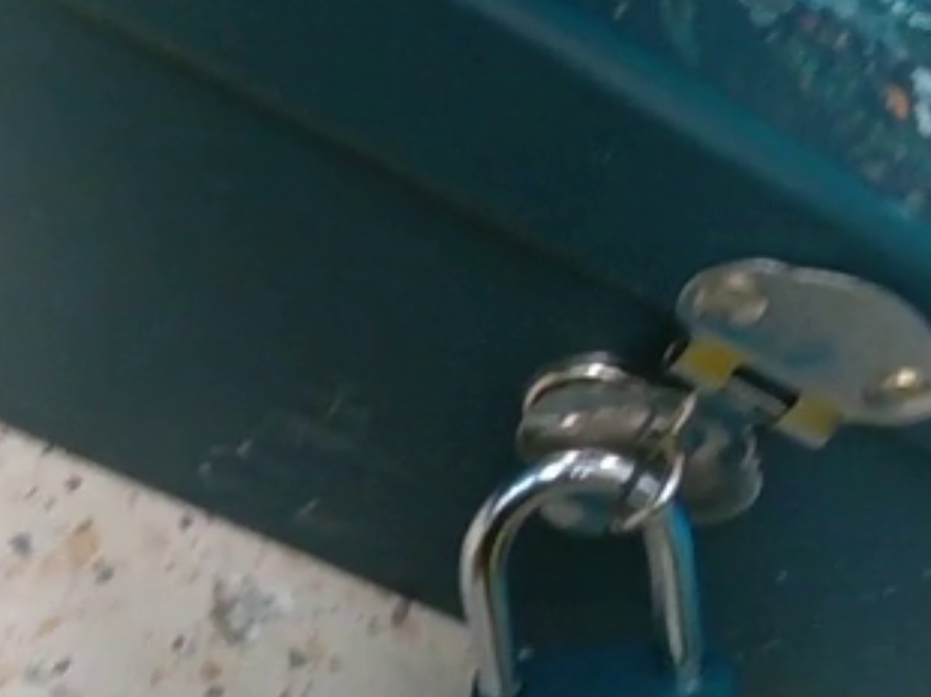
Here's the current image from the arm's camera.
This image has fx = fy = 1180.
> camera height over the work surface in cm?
The camera is at 11.3 cm.
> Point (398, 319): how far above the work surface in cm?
It's 4.3 cm up.
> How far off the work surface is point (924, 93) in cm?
Its height is 7.4 cm.
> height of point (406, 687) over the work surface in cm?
Its height is 0.0 cm.
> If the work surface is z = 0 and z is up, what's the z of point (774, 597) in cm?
It's 3.1 cm up.
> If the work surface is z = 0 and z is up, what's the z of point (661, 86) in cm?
It's 7.4 cm up.
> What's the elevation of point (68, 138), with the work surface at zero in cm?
It's 4.5 cm up.
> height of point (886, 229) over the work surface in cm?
Its height is 7.4 cm.
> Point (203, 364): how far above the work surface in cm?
It's 2.6 cm up.
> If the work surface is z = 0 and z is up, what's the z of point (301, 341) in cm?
It's 3.5 cm up.
